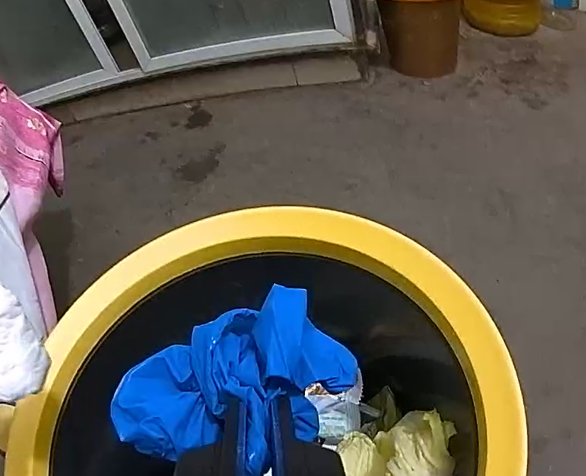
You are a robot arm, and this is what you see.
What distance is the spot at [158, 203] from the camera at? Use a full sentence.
The estimated depth of the spot at [158, 203] from the camera is 106.6 cm.
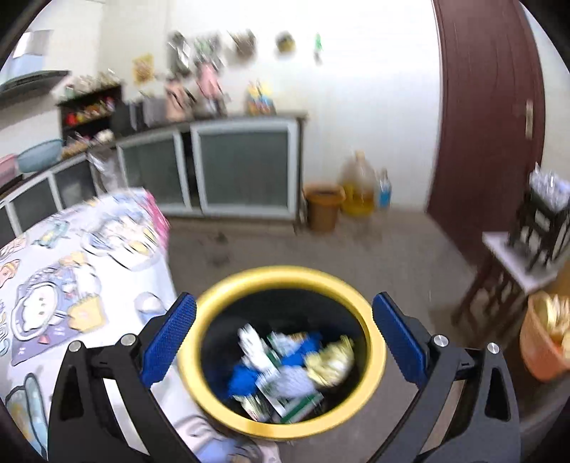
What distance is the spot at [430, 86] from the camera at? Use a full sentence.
The estimated depth of the spot at [430, 86] from the camera is 122.1 cm.
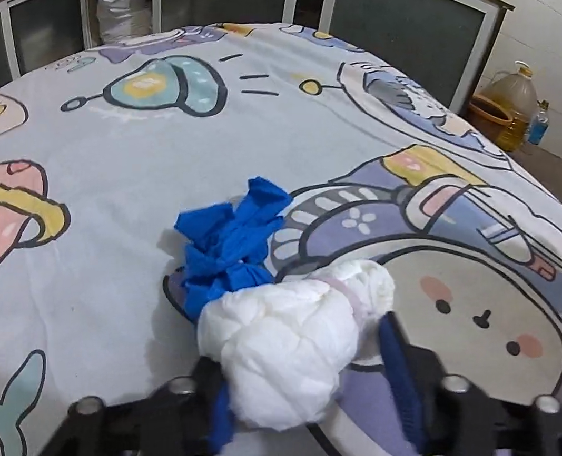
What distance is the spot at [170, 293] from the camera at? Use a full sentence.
The estimated depth of the spot at [170, 293] from the camera is 14.3 cm.
